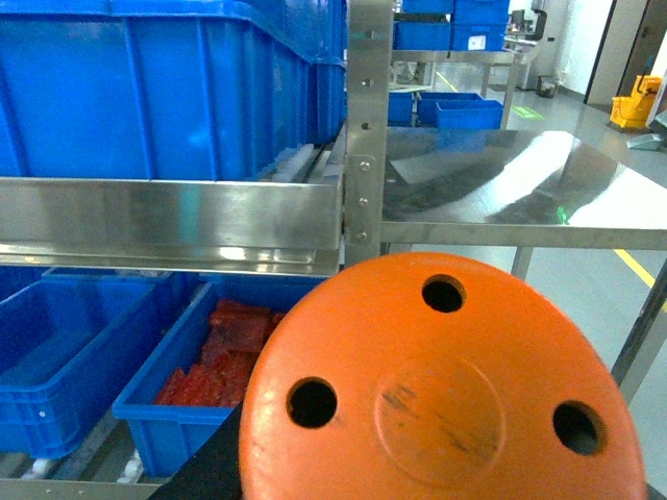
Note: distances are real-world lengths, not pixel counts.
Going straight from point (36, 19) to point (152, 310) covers 816 mm.
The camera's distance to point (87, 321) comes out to 1098 mm.
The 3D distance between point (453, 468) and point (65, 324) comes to 1291 mm.
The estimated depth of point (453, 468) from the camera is 66 mm.
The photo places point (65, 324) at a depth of 1105 mm.
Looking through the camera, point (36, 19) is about 361 mm away.
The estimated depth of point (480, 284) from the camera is 83 mm.
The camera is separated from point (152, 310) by 1069 mm.
